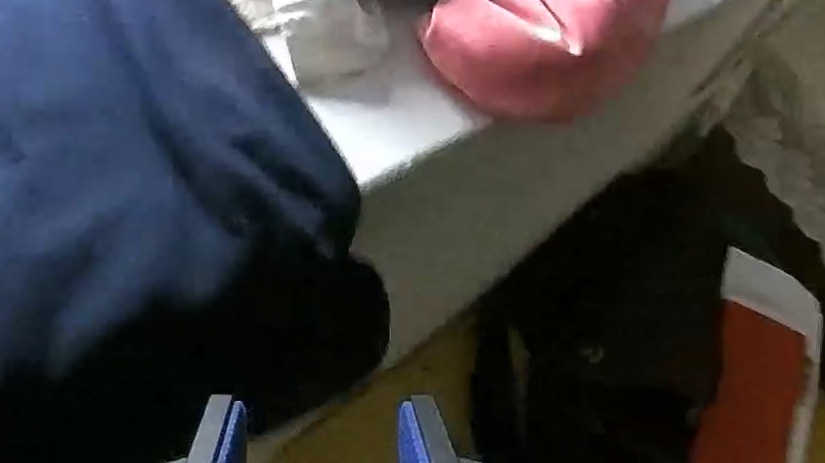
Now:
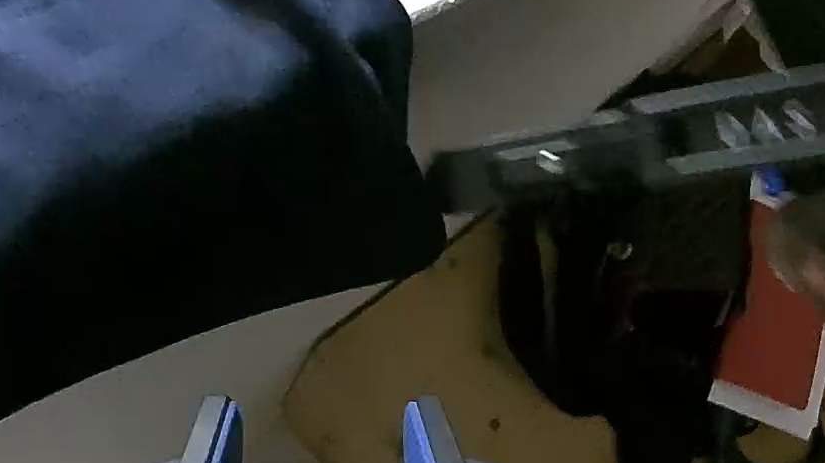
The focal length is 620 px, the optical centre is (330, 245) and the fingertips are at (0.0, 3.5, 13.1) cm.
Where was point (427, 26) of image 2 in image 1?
[378, 194]
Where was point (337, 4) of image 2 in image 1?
[290, 179]
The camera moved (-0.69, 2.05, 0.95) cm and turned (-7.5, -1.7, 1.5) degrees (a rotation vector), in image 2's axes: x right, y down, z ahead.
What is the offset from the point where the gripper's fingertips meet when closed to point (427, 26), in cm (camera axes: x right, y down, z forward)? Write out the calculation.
Same point in image 1: (378, 194)
Lens distortion: too large to triangulate
Depth ≈ 15.5 cm
Right of the camera ≈ 2.6 cm
Down from the camera ≈ -5.8 cm
From the fingertips = (right, down, depth) - fingertips = (2.6, -5.8, 15.5) - (0.0, 3.5, 13.1) = (2.6, -9.3, 2.4) cm
Would closing now pinch that exact spot? no
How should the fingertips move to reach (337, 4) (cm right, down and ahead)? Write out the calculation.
Same point in image 1: (290, 179)
Lens distortion: too large to triangulate
Depth ≈ 14.4 cm
Right of the camera ≈ 0.2 cm
Down from the camera ≈ -5.9 cm
From the fingertips = (right, down, depth) - fingertips = (0.2, -5.9, 14.4) - (0.0, 3.5, 13.1) = (0.2, -9.4, 1.3) cm
Would closing now pinch that exact spot? no
